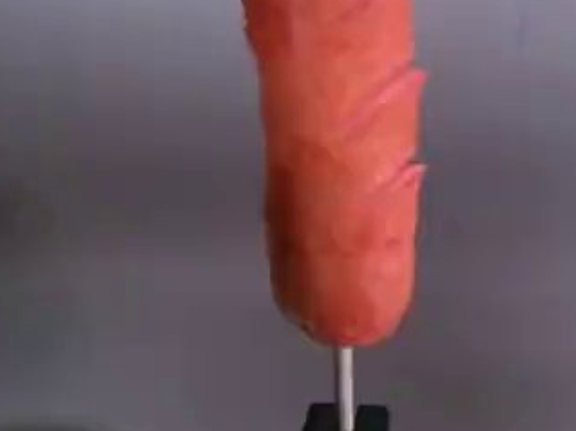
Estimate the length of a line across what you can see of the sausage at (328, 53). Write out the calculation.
Actual span ≈ 2.5 cm
Endpoints: (258, 63), (414, 41)
Span in the image = √((414 − 258)² + (63 − 41)²) = 158 px
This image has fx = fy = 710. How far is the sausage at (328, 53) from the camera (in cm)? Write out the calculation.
Distance from the camera = focal length × actual span / span in the image = 710 × 2.5 / 158 = 11.2 cm
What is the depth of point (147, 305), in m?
0.305
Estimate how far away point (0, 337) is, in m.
0.300
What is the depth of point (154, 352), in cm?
30.8
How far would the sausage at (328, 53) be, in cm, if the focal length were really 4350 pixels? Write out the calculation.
Distance from the camera = focal length × actual span / span in the image = 4350 × 2.5 / 158 = 68.8 cm
